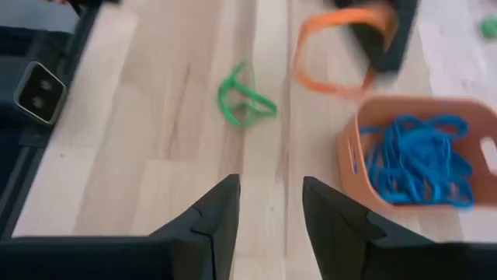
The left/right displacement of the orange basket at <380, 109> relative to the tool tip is 12 cm right.
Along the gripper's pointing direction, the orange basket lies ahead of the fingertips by 15 cm.
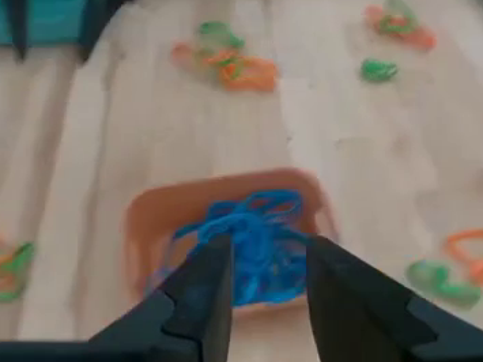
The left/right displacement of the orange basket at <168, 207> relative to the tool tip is 6 cm left.
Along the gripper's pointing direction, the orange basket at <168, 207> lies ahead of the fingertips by 23 cm.
